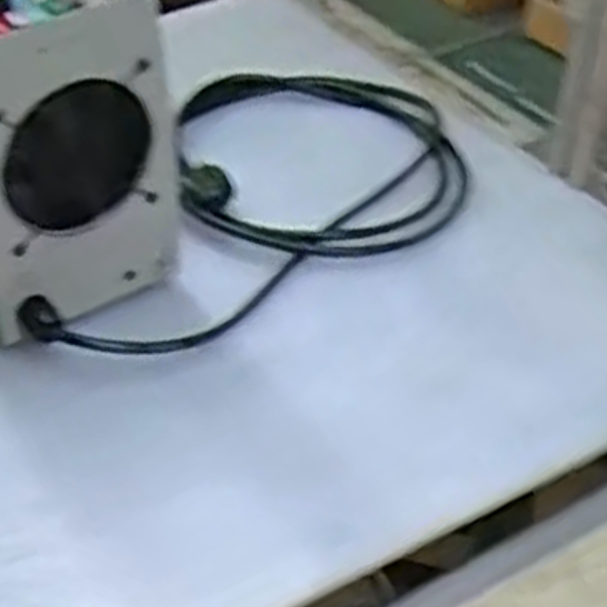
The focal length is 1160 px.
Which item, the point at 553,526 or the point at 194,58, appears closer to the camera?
the point at 553,526

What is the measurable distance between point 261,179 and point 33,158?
25.9 cm

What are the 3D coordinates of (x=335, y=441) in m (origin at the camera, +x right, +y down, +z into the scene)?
(0.021, 0.091, 0.763)

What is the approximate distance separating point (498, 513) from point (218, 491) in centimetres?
17.8

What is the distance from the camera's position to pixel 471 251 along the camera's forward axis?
0.931 metres

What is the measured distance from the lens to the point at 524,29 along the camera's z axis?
121.2 centimetres

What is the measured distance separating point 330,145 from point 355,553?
1.433 ft

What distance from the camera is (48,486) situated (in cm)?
74.4

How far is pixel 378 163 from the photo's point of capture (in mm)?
1006

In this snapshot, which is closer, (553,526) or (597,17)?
(553,526)

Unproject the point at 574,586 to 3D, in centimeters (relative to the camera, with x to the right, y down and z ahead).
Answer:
(15.8, 16.6, 68.6)

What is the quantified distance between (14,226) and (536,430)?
37.8 centimetres

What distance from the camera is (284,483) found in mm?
738

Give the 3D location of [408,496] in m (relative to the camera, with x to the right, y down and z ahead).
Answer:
(0.066, 0.123, 0.739)

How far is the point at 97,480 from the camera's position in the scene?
29.44 inches

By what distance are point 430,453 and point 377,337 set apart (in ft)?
0.366

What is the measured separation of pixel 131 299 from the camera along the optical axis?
88.0 cm

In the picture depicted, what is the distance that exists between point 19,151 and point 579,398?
412 millimetres

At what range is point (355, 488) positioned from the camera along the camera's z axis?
0.739 meters

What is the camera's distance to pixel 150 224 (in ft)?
2.799

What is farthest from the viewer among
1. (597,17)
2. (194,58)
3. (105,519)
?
(194,58)

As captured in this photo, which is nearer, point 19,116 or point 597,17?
point 19,116

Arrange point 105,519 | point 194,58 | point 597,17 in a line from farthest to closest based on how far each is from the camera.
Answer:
point 194,58 > point 597,17 > point 105,519
